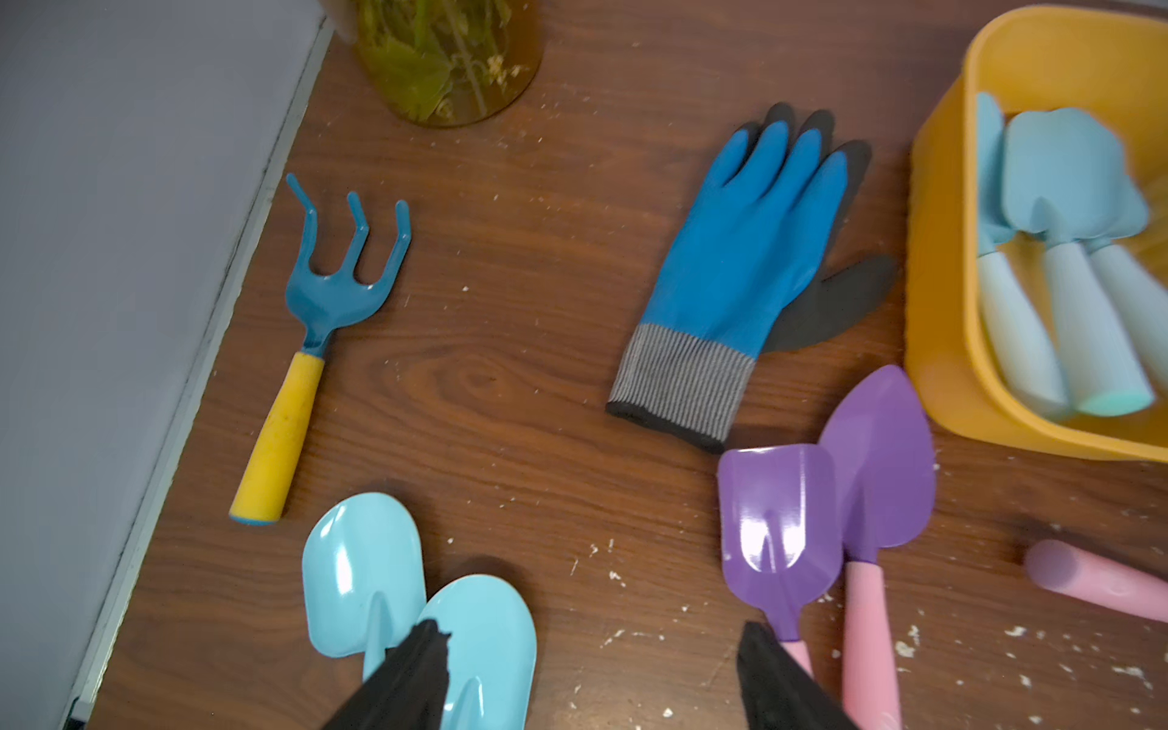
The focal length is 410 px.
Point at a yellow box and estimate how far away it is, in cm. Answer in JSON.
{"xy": [1052, 56], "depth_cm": 26.0}
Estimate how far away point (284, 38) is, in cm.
33.4
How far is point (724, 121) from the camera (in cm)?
31.6
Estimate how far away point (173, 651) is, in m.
0.25
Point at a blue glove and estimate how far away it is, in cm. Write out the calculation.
Location: (744, 260)
Edges: (661, 429), (810, 125)
Apparent size = √((810 - 661)² + (429 - 125)²) = 339 px
Real size ≈ 22.0 cm
Depth = focal length · real size / apparent size = 410 · 22.0 / 339 = 26.6 cm
